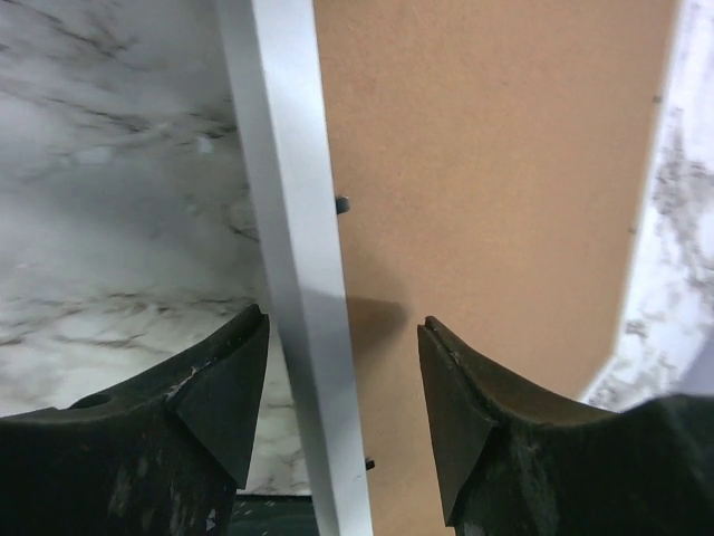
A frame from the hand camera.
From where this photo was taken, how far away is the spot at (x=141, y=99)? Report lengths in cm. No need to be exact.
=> 17 cm
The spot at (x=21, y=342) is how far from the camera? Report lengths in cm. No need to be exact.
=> 18 cm
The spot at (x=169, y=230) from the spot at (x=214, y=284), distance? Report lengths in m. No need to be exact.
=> 0.03 m
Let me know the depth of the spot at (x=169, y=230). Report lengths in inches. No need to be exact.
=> 8 in
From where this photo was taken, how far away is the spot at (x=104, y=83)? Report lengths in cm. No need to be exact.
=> 16 cm
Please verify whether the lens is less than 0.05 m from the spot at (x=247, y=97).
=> no
